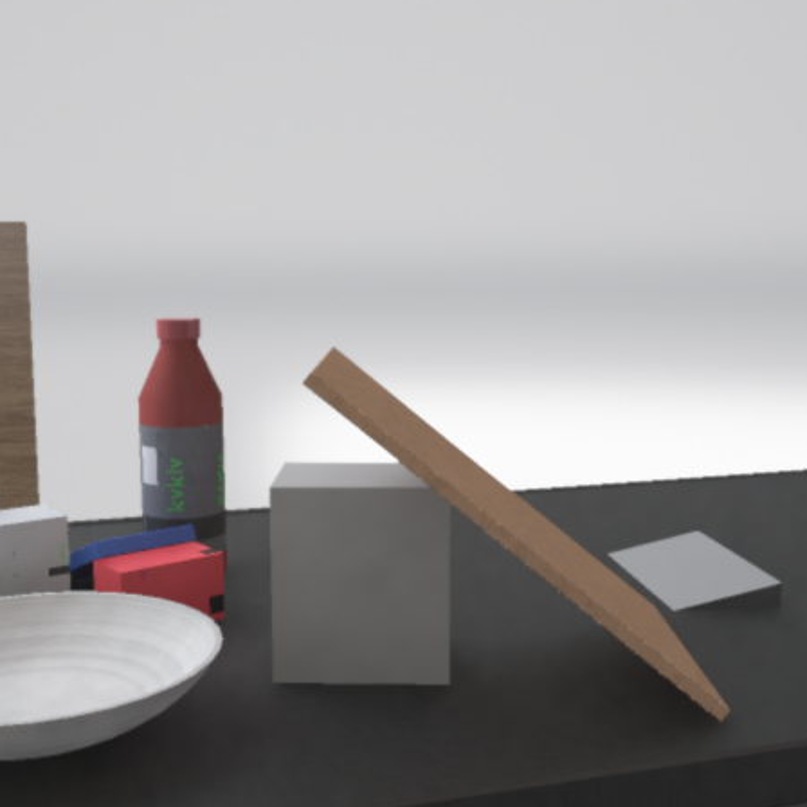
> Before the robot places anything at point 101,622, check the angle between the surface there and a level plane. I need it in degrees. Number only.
45
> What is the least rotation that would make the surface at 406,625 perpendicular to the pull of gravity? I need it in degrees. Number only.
90
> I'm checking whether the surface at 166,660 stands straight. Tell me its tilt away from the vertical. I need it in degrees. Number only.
53
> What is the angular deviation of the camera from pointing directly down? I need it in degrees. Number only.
83
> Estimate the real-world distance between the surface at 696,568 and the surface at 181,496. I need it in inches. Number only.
13.5
